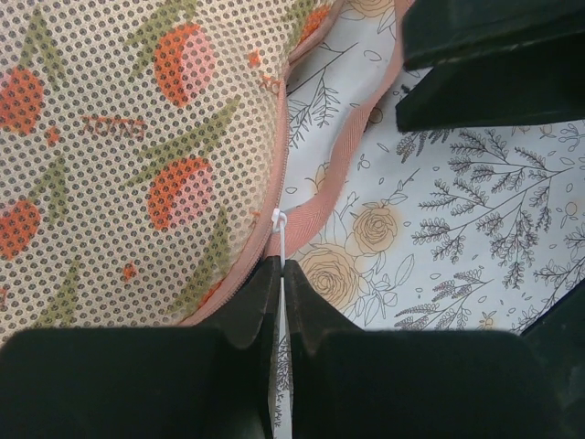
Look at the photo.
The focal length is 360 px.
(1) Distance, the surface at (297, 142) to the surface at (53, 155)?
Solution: It's about 11.5 cm.
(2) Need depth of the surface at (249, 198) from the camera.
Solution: 16.6 cm from the camera.
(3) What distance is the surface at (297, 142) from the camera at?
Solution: Maybe 19.5 cm.
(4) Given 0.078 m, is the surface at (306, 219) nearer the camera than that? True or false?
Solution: false
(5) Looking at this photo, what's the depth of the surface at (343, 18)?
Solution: It's roughly 19.7 cm from the lens.
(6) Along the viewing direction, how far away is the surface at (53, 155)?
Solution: 15.3 cm from the camera.
